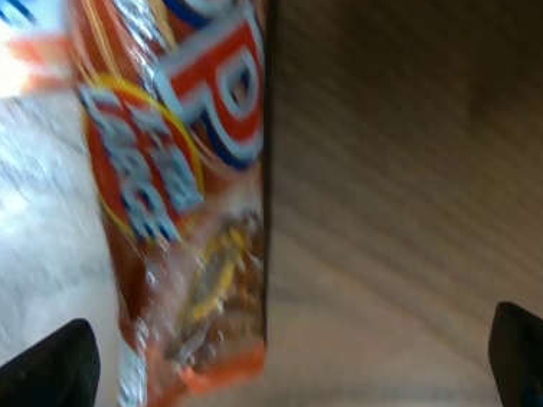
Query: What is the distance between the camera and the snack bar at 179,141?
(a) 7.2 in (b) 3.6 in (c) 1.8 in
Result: (b) 3.6 in
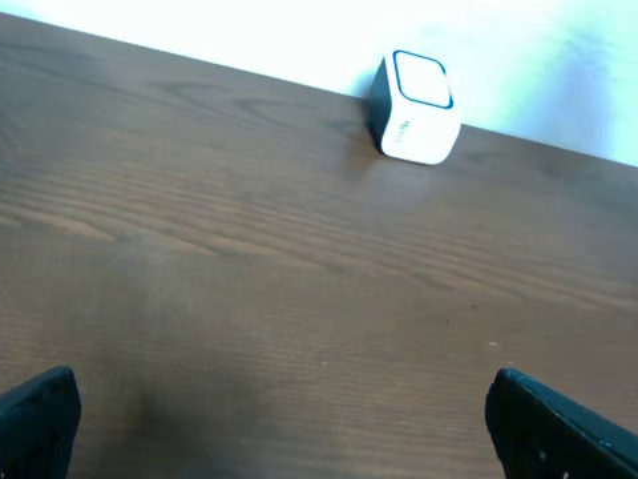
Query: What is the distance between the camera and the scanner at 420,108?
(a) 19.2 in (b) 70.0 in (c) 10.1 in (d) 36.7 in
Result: (a) 19.2 in
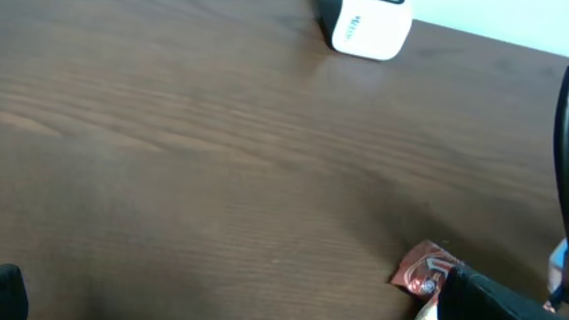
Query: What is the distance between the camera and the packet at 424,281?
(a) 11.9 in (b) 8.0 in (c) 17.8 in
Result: (a) 11.9 in
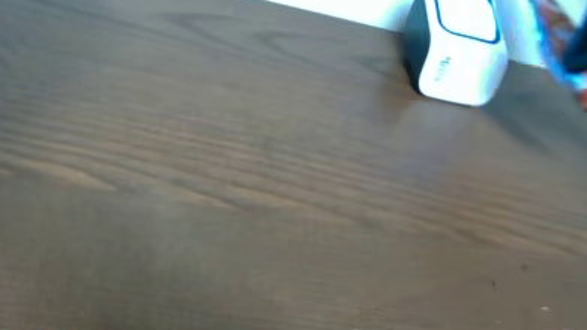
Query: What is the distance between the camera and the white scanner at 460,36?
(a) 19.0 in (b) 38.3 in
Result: (a) 19.0 in
